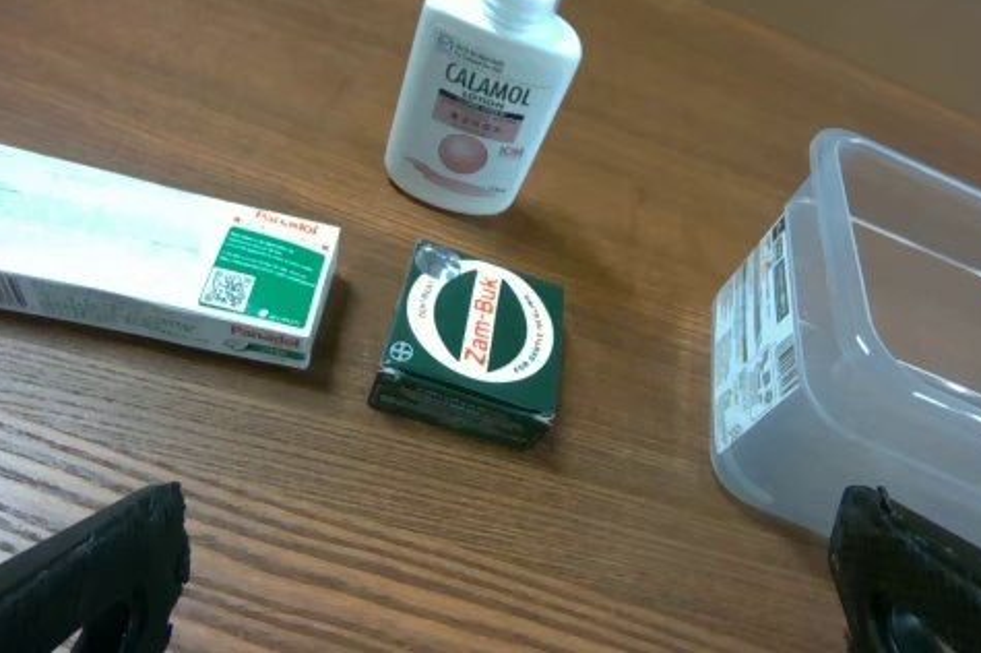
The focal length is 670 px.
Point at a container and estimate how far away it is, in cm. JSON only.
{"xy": [936, 331], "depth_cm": 32.5}
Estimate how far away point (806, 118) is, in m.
0.492
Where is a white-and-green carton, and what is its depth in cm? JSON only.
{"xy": [60, 240], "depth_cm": 20.8}
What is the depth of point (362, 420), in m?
0.233
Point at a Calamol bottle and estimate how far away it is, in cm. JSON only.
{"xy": [496, 50], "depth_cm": 24.3}
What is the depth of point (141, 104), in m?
0.290
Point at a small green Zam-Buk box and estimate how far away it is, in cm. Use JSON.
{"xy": [473, 354], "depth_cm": 23.2}
